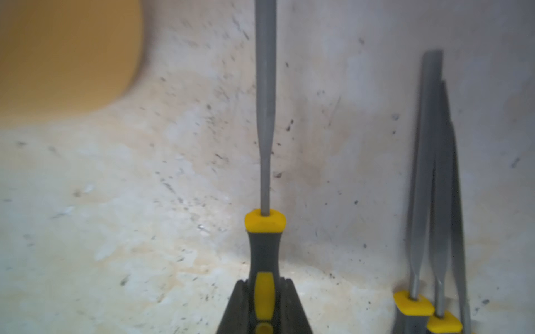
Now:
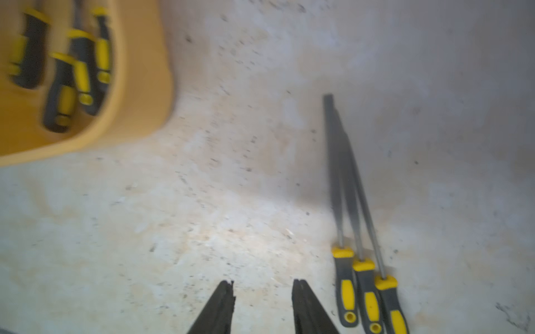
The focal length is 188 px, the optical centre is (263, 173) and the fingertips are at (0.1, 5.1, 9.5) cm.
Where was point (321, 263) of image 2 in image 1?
[374, 311]
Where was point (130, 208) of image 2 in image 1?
[84, 224]
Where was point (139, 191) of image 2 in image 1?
[96, 200]
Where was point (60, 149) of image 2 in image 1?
out of view
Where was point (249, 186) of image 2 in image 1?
[276, 201]
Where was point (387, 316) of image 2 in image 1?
out of view
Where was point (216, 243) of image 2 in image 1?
[220, 278]
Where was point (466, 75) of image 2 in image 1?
out of view
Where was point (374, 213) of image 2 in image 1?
[468, 251]
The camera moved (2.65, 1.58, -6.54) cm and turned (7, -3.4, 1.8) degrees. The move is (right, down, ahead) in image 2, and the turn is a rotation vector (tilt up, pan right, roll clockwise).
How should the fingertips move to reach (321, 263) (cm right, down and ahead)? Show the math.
In image 1: (374, 311)
Lens distortion: small
Corrected for the turn = (374, 311) rotated by (-7, 3.4, -1.8) degrees = (408, 353)
Parallax in y = 353 - 263 = 90 px
Pixels from centre = 353 - 173 = 180 px
Depth = (focal length * move down - pixels from centre * move ahead) / parallax = (188 * 1.58 - 180 * (-6.54)) / 90 = (297.04 - (-1177.2)) / 90 = 1474.24 / 90 = 16.4 cm
Right of the camera: about 5.0 cm
Down from the camera: about 7.3 cm
From the fingertips = (right, down, depth) - fingertips = (5.0, 7.3, 16.4) - (0.1, 5.1, 9.5) = (4.9, 2.2, 6.9) cm
Between the fingers? no
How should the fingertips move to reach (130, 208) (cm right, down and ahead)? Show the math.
In image 1: (84, 224)
Lens distortion: small
Corrected for the turn = (84, 224) rotated by (-7, 3.4, -1.8) degrees = (99, 252)
Parallax in y = 252 - 208 = 44 px
Pixels from centre = 252 - 173 = 79 px
Depth = (focal length * move down - pixels from centre * move ahead) / parallax = (188 * 1.58 - 79 * (-6.54)) / 44 = (297.04 - (-516.66)) / 44 = 813.7 / 44 = 18.5 cm
Right of the camera: about -13.1 cm
Down from the camera: about 3.2 cm
From the fingertips = (right, down, depth) - fingertips = (-13.1, 3.2, 18.5) - (0.1, 5.1, 9.5) = (-13.2, -1.9, 9.0) cm
Between the fingers? no
